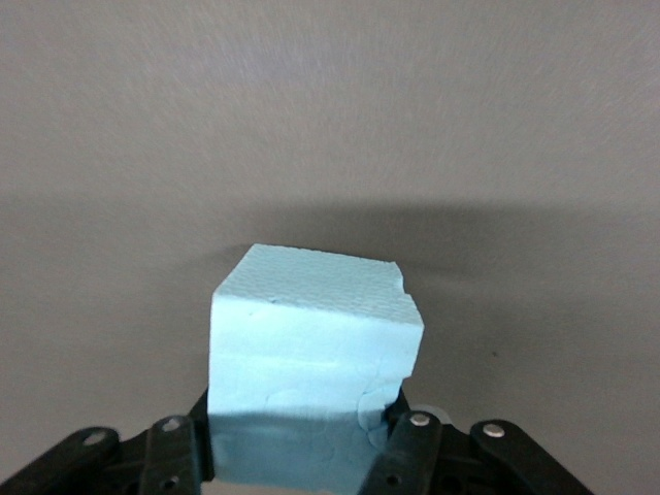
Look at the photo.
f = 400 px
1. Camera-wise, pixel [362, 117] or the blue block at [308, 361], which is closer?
blue block at [308, 361]
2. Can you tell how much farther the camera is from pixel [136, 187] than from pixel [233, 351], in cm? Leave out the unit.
4.4
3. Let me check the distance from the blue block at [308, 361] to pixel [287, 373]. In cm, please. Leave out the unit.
0.8
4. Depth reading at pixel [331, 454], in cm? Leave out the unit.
12.8
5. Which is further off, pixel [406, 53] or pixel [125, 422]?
pixel [125, 422]
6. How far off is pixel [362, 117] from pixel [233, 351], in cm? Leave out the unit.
9.7
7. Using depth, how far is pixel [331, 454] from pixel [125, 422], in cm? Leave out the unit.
11.5
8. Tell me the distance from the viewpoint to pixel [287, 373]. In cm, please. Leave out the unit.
12.0
